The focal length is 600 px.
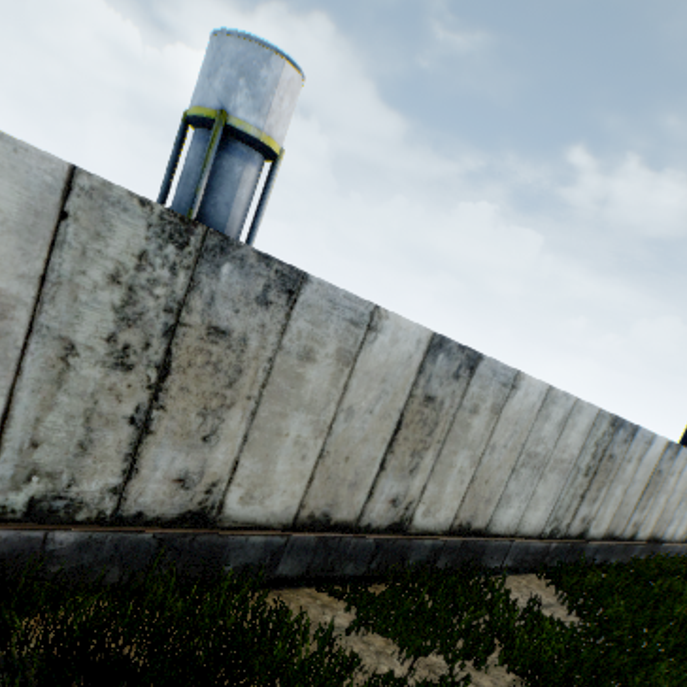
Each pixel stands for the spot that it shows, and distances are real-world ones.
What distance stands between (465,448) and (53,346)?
21.5 ft

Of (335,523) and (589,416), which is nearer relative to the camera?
(335,523)

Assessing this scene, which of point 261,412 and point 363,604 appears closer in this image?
point 261,412

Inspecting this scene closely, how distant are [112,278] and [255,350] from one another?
168 cm

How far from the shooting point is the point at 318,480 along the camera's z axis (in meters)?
7.38

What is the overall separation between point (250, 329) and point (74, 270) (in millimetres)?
1827

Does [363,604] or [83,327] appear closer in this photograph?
[83,327]

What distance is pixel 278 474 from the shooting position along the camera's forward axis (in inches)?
271

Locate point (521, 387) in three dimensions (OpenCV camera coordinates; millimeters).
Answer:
(2894, 797, 10143)

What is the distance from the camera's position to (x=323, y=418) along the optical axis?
716cm

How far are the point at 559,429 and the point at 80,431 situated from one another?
911cm

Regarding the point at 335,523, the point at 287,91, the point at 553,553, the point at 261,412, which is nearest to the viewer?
the point at 261,412

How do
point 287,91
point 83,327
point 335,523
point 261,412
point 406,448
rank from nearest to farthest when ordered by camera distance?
point 83,327
point 261,412
point 335,523
point 406,448
point 287,91

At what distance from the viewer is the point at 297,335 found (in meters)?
6.55

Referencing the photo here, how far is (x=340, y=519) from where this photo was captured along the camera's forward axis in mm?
7904

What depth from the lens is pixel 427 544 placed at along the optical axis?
375 inches

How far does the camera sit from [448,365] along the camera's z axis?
28.1 feet

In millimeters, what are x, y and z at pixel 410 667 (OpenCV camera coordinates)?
(778, 3712, 6485)

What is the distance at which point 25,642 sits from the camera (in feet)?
13.5

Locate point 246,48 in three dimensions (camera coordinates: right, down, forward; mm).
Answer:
(-3839, -11066, 25168)

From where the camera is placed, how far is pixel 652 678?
335 inches

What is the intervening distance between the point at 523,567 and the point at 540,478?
218cm

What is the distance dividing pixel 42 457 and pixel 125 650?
190cm
